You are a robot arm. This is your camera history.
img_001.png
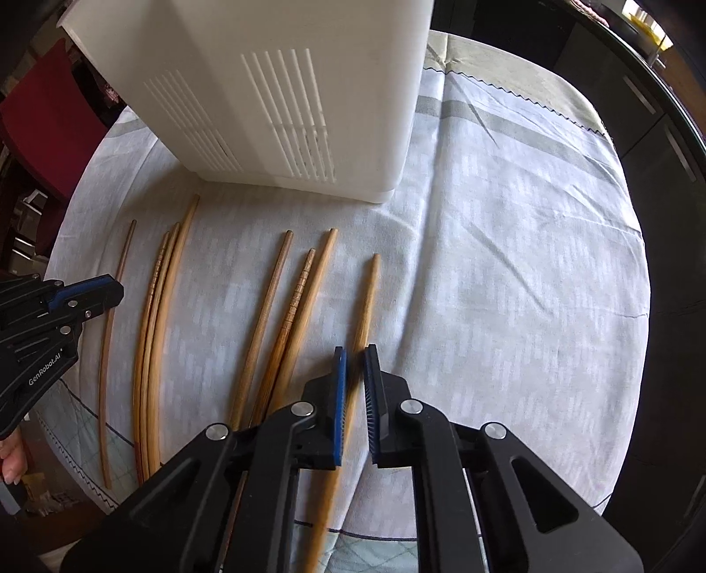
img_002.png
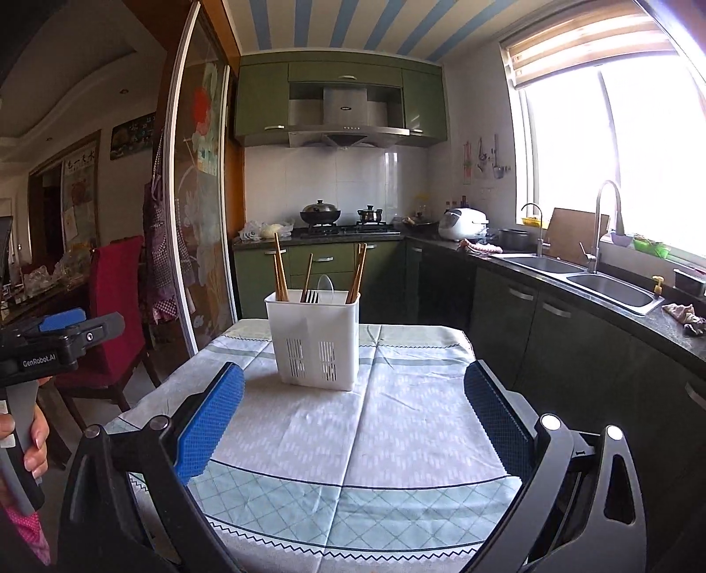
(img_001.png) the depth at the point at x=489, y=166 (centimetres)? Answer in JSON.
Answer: {"estimate_cm": 14.6}
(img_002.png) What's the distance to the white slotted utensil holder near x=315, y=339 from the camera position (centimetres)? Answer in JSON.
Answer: {"estimate_cm": 40.6}
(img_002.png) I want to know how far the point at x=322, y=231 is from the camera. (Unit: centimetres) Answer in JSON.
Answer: {"estimate_cm": 208.8}
